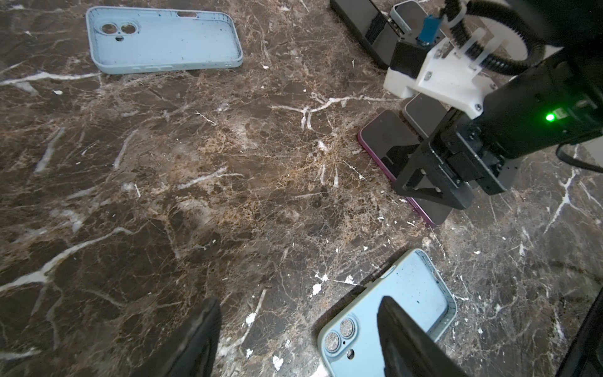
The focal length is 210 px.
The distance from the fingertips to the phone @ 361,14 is 0.411 m.
